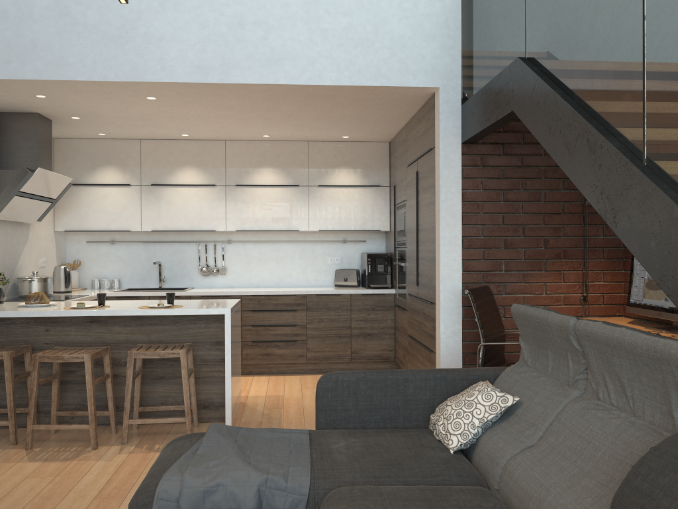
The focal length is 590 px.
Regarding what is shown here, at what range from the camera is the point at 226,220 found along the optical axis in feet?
20.0

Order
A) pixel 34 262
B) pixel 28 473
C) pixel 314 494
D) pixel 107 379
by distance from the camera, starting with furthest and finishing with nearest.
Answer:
pixel 34 262 > pixel 107 379 > pixel 28 473 > pixel 314 494

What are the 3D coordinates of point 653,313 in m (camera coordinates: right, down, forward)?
(1.94, 0.36, 3.62)

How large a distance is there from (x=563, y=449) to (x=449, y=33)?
3.09 metres

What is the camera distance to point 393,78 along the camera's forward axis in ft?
13.6

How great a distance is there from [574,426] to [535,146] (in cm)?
263

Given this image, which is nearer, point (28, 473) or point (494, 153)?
point (28, 473)

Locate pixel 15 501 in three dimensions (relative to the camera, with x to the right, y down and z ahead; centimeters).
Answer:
(-161, 123, 293)

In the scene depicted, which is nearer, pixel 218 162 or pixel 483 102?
pixel 483 102

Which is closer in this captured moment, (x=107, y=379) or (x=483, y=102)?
(x=483, y=102)

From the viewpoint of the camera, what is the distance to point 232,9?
13.3ft

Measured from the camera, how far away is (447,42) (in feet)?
13.7

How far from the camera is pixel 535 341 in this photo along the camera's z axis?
8.77 ft

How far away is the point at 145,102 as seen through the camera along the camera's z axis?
4552 mm

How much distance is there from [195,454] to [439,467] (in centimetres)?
96

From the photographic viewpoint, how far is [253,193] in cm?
612

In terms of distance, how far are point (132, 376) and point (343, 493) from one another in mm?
2261

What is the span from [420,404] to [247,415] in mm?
1996

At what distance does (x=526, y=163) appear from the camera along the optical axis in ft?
13.8

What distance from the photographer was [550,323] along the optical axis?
2.41 meters

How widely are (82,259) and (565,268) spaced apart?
15.9ft

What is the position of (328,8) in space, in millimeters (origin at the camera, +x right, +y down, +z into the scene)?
(-72, -1716, 4096)

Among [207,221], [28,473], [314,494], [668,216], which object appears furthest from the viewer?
[207,221]
